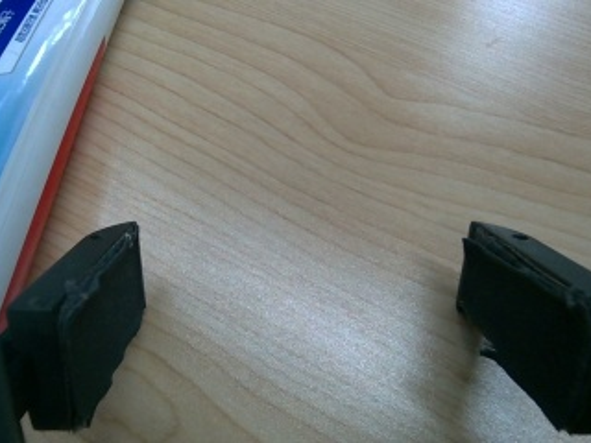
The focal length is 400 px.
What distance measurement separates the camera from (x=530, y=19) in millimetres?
164

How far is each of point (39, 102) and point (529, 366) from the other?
0.126 meters

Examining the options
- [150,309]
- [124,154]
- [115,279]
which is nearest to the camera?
[115,279]

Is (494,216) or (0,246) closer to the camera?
(0,246)

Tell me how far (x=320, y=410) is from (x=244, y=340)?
24 millimetres

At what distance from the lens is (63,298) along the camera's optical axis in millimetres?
58

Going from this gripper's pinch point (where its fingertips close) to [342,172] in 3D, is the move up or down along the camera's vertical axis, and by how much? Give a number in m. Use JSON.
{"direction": "up", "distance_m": 0.021}

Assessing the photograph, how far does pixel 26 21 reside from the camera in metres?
0.109

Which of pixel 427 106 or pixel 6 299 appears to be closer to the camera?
pixel 6 299

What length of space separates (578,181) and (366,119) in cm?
6.7

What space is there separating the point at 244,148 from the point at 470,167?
0.232 feet

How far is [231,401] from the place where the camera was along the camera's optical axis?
9.3 centimetres

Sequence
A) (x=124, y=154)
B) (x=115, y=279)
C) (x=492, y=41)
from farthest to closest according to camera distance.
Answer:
(x=492, y=41) → (x=124, y=154) → (x=115, y=279)

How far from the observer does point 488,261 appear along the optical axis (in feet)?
0.268

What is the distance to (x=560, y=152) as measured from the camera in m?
0.133

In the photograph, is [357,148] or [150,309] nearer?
[150,309]

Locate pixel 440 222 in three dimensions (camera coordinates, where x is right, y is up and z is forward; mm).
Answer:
(41, 0, 119)

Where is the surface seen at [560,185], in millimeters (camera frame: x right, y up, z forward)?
(80, 11, 127)

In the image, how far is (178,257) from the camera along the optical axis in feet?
0.357

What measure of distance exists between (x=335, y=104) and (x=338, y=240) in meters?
0.052

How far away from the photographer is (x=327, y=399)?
95 millimetres

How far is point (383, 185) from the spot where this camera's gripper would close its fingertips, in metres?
0.033

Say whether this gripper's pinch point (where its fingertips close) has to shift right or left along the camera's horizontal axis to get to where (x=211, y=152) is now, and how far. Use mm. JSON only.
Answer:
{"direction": "left", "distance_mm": 27}

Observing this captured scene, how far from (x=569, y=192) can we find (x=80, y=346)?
13.6 cm

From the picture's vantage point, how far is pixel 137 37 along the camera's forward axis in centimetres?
15.0

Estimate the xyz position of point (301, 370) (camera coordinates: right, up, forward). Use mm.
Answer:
(1, -36, 97)

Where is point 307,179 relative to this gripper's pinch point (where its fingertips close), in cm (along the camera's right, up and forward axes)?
(0.3, 1.9, 1.1)
